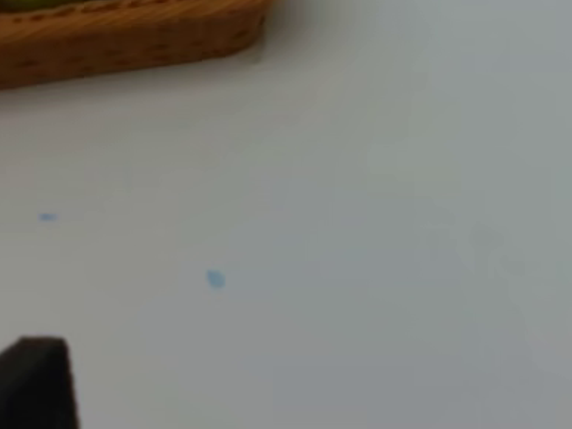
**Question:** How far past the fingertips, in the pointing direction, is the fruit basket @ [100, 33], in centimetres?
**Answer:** Looks like 38.2 cm.

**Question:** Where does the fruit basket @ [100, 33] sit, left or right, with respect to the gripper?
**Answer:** Left, that's it.

